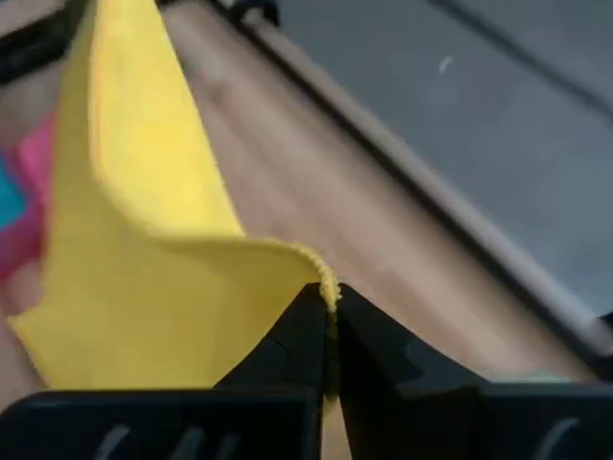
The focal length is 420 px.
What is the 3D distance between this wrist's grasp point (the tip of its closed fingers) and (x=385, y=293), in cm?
31.0

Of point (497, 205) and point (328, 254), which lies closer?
point (328, 254)

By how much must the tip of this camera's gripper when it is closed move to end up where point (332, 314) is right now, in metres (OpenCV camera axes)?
(-0.001, -0.001, -0.020)

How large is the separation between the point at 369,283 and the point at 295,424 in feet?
1.26

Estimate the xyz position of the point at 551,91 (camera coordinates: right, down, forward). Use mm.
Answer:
(803, -456, 1385)

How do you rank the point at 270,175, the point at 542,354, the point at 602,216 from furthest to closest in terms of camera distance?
the point at 602,216, the point at 270,175, the point at 542,354

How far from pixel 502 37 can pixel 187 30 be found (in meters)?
1.33

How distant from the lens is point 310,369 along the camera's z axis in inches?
2.49

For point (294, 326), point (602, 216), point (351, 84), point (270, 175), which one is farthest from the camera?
point (351, 84)

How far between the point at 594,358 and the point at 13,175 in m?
0.60

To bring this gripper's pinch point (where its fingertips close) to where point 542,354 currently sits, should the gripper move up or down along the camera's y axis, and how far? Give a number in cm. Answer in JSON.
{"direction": "down", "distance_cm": 9.3}

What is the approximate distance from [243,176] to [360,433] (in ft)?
1.38

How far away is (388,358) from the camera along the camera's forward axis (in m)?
0.07

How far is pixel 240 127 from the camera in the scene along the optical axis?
0.51m

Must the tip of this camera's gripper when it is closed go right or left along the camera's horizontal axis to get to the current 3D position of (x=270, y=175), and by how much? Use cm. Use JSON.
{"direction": "left", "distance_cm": 4.9}

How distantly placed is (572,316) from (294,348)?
412 millimetres

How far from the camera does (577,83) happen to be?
55.03 inches

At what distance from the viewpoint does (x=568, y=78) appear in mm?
1412

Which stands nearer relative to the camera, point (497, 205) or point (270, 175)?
point (270, 175)

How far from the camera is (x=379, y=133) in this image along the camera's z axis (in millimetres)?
501

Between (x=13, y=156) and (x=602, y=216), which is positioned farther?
(x=602, y=216)

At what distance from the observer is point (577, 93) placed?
4.517ft

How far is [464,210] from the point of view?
0.45 m

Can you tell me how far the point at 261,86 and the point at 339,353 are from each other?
0.51 m

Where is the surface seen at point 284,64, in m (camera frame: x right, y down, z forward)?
(-0.031, -0.224, 0.559)

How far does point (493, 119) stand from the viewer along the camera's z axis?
1336mm

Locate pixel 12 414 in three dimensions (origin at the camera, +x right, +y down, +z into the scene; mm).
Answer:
(-25, 16, 34)
